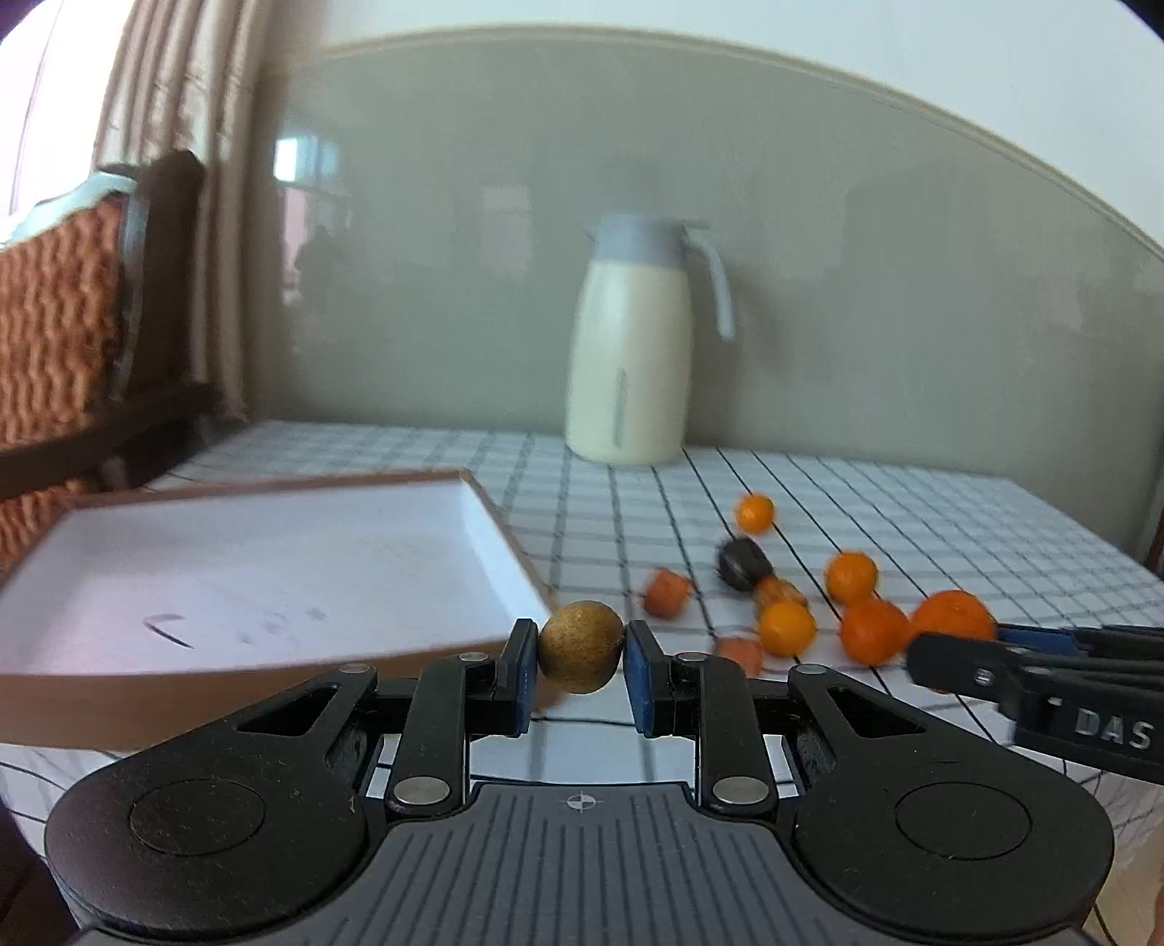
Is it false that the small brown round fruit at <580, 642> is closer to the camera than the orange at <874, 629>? No.
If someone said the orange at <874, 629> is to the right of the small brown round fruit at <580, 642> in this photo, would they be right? Yes.
